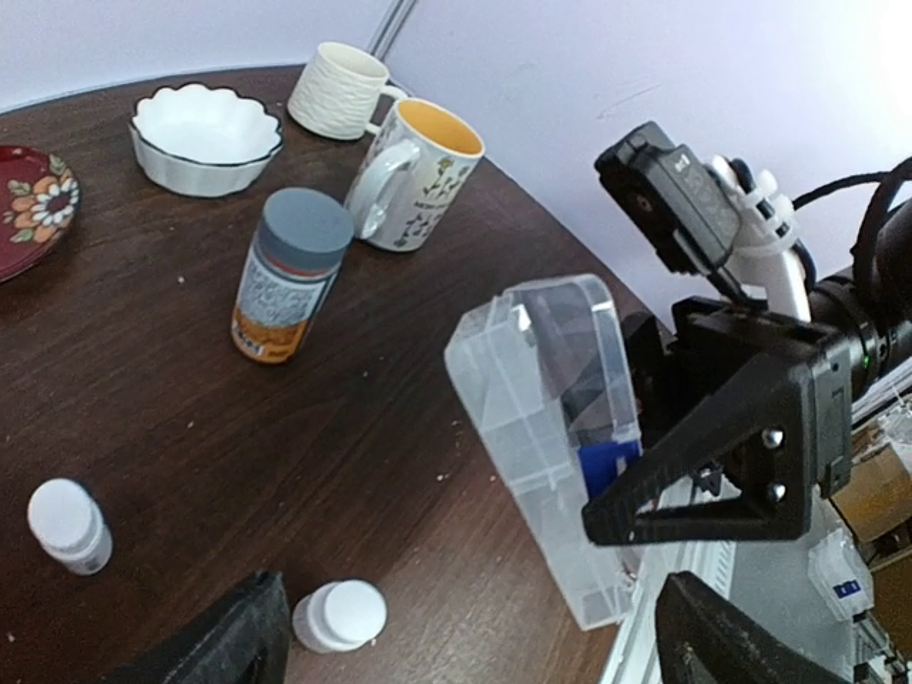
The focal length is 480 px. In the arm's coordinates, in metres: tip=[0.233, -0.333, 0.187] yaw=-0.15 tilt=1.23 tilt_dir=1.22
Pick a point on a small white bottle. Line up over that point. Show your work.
Small white bottle: pixel (67, 526)
Going straight down, the gripper lands at: (303, 659)
Error right in the image: about -0.119 m
Error up in the image: about 0.017 m
Image right, in the arm's axes = (cos(yaw), sin(yaw)) = (cos(-0.15), sin(-0.15)) = (0.989, -0.149)
Image up, in the arm's axes = (-sin(yaw), cos(yaw)) = (0.149, 0.989)
Move = error right * image right + error up * image up = -0.119 * (0.989, -0.149) + 0.017 * (0.149, 0.989) = (-0.115, 0.035) m
Goal = tip + move = (0.233, -0.333) + (-0.115, 0.035) = (0.118, -0.298) m
Length of the move = sqrt((-0.115)^2 + 0.035^2) = 0.120 m
Lined up before moving (within 0.02 m)? 0.120 >= 0.02, so no
